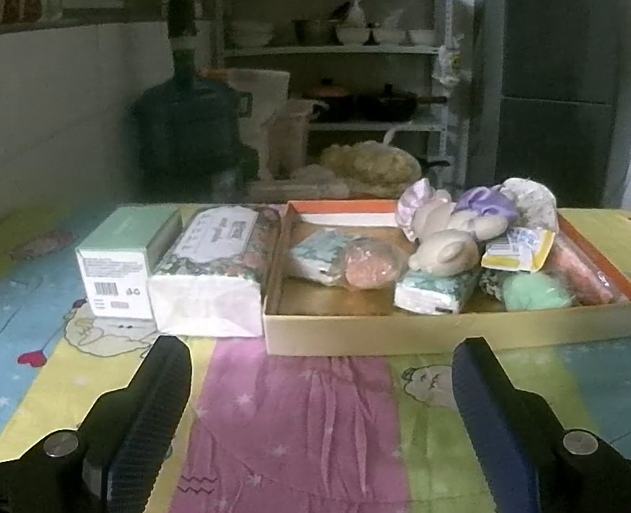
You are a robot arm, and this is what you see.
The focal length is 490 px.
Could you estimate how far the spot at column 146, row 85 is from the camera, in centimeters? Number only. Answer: 116.5
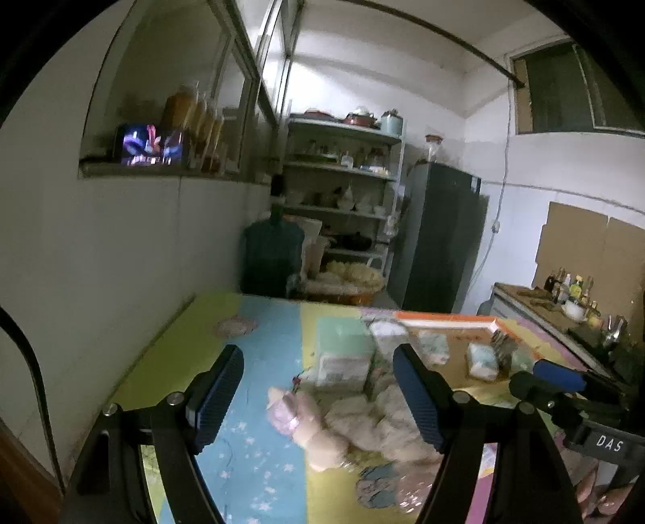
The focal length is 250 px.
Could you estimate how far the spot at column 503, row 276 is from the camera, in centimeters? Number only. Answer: 167.1
